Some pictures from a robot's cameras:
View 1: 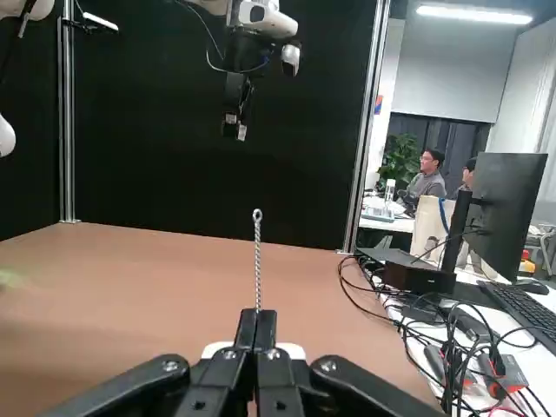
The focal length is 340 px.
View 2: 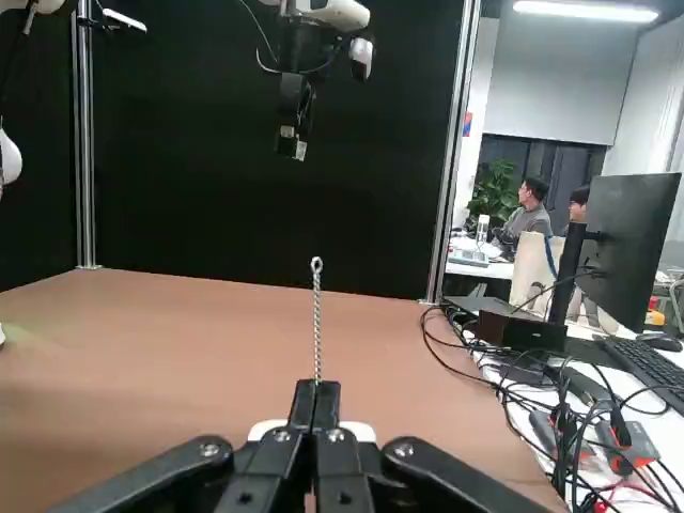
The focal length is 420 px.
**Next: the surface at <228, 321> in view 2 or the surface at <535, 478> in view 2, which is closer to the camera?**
surface at <535, 478> in view 2

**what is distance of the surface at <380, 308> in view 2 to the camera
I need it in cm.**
126.3

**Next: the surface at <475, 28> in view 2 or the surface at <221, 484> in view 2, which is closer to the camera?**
surface at <221, 484> in view 2

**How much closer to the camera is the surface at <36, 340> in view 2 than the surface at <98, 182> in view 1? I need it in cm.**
55.4

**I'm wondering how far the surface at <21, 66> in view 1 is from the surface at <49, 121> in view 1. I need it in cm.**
20.2

